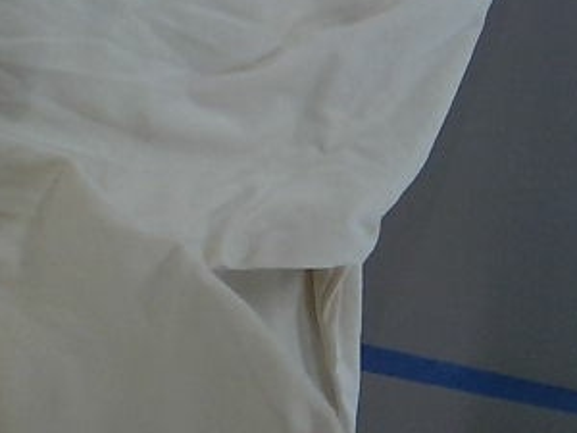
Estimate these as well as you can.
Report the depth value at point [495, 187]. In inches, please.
~13.4 inches

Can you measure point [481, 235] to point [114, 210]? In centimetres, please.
~16.1 centimetres

